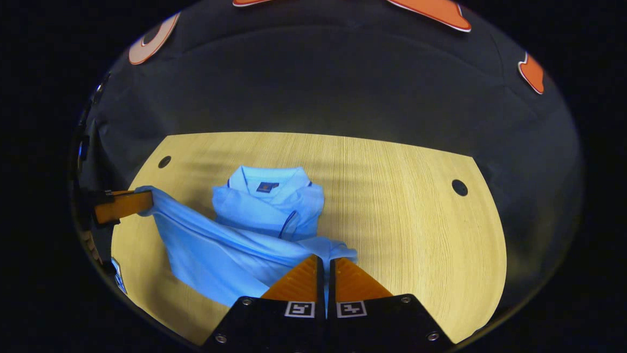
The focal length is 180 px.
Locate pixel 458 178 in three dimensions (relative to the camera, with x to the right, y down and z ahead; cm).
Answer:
(39.7, 0.4, 35.0)

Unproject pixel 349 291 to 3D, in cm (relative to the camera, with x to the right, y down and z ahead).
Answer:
(2.0, 7.7, 7.9)

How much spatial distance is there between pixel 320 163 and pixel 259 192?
155mm

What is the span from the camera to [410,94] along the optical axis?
0.293 metres

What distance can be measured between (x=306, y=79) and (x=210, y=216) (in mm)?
373

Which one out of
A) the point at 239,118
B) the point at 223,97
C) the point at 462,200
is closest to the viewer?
the point at 462,200

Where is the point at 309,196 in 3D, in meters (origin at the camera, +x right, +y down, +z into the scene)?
(-0.006, 0.039, 0.300)

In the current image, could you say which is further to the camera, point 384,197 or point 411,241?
point 384,197

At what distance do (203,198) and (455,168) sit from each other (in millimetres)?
663

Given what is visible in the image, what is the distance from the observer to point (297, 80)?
312 mm

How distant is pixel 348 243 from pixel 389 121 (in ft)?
1.074

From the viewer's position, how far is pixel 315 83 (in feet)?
1.030

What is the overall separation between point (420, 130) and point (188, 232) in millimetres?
547

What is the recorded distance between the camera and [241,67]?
27.9 centimetres

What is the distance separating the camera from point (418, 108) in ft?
1.053

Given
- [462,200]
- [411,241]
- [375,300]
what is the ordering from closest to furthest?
[375,300] < [411,241] < [462,200]

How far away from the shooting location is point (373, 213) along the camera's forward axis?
30.1cm

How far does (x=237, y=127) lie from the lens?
45.5 centimetres

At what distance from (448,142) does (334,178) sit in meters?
0.372

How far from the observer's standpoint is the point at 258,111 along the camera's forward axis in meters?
0.404

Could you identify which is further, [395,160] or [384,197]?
[395,160]

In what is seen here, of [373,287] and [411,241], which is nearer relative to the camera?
[373,287]

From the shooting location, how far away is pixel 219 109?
393mm
